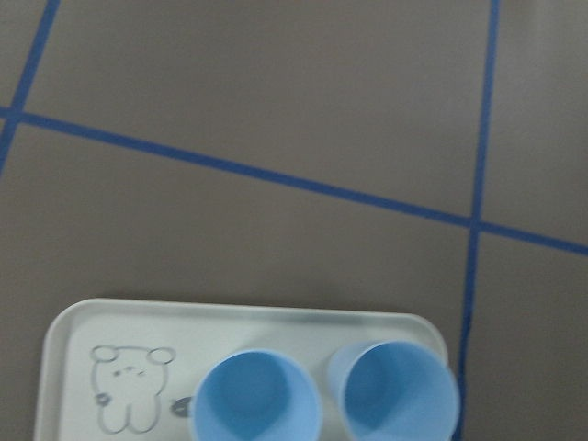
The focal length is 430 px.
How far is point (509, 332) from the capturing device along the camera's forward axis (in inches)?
14.61

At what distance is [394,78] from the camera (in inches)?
14.59

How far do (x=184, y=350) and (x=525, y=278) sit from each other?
29.5 cm

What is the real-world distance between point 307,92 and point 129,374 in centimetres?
25.7

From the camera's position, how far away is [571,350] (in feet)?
1.234

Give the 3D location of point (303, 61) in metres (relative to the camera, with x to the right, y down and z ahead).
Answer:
(0.008, -0.135, 0.357)

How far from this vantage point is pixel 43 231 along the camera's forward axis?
311 mm

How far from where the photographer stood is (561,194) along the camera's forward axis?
39.6 cm

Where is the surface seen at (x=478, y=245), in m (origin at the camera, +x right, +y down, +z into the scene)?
(0.162, 0.020, 0.377)

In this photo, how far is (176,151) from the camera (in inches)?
12.99

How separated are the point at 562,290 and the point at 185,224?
1.094ft

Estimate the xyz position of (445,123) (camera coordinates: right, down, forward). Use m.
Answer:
(0.133, -0.087, 0.376)

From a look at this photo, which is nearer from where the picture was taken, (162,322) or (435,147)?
(162,322)

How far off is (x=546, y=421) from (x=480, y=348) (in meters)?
0.087

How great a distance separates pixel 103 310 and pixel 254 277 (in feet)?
0.363

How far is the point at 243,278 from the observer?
32.9cm

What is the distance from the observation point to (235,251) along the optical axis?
1.085ft

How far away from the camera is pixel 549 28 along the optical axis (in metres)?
0.417

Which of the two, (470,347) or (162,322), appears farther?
(470,347)

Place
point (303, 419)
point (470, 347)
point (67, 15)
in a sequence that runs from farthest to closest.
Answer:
point (470, 347), point (67, 15), point (303, 419)

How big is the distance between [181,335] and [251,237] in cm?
8.9

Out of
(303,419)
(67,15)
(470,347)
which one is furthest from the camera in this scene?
(470,347)
